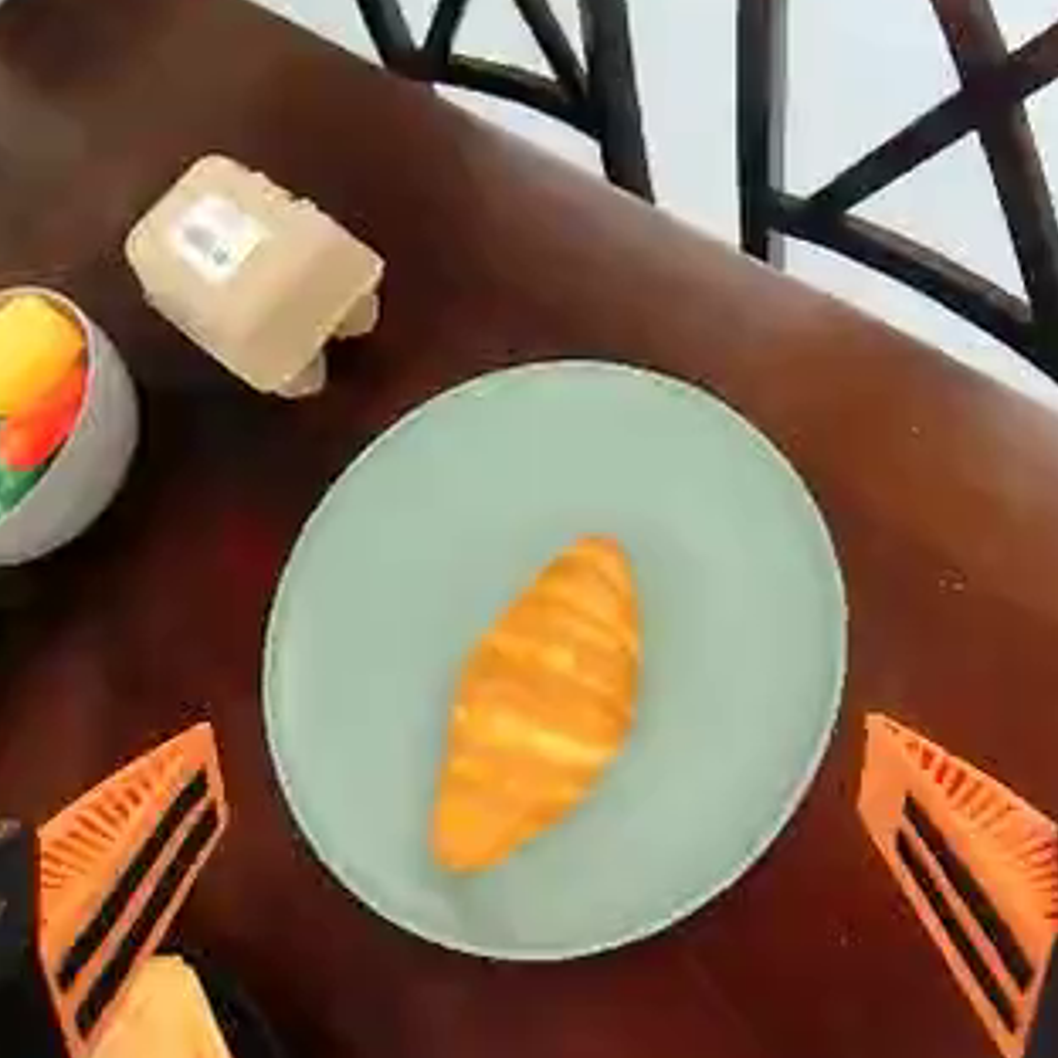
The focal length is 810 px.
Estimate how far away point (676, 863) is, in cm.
30.2
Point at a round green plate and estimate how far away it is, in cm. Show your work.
Position in the image: (740, 517)
Edge pixels: (554, 361), (554, 961)
Apparent span = 961 - 361 = 600 px
Physical span ≈ 26.0 cm
Distance = focal length · physical span / apparent span = 810 · 26.0 / 600 = 35.1 cm
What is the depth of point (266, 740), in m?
0.382
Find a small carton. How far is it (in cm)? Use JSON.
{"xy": [249, 276], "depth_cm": 40.6}
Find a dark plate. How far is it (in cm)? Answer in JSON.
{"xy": [276, 1056], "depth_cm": 31.3}
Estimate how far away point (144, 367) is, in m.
0.507
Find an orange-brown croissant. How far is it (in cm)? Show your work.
Position in the image: (537, 707)
Edge pixels: (512, 853), (578, 541)
Apparent span = √((578 - 512)² + (853 - 541)²) = 319 px
Physical span ≈ 12.6 cm
Distance = focal length · physical span / apparent span = 810 · 12.6 / 319 = 32.0 cm
